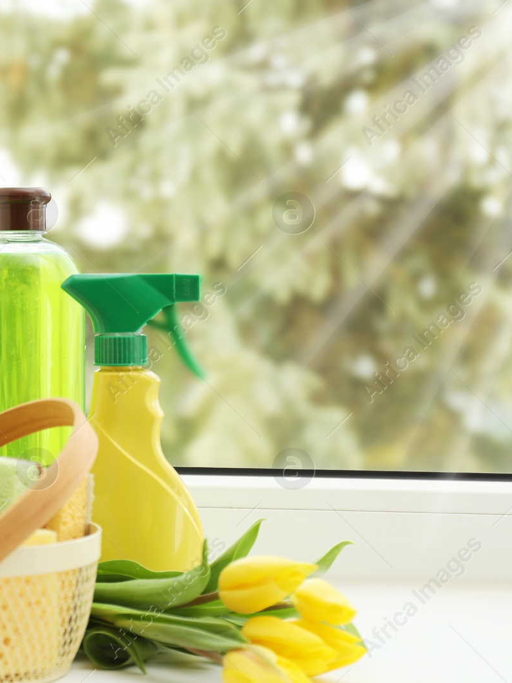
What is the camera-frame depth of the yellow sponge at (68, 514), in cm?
159.9
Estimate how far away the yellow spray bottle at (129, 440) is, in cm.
171.9
